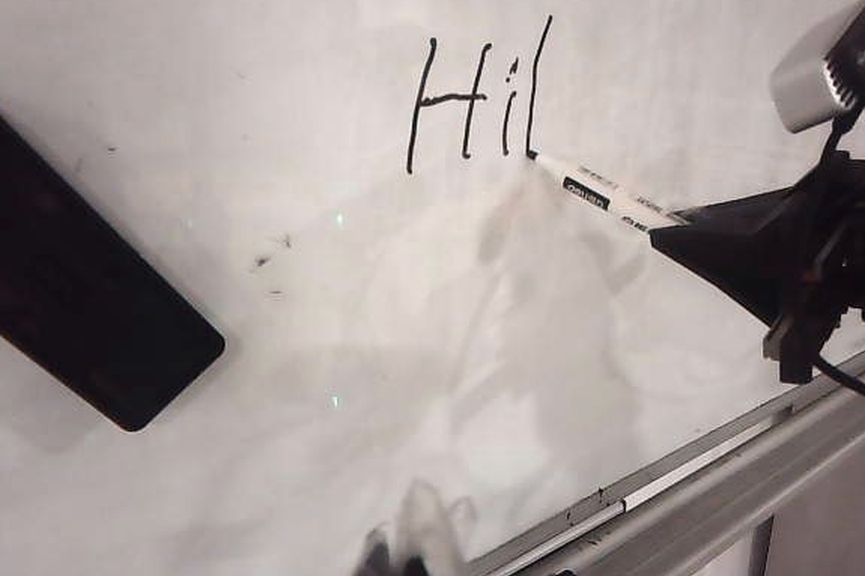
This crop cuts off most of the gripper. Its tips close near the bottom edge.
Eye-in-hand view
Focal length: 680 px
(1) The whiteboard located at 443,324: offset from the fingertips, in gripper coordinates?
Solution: Left 0.001 m, down 0.117 m, forward 0.253 m
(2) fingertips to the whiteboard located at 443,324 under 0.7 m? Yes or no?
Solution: Yes
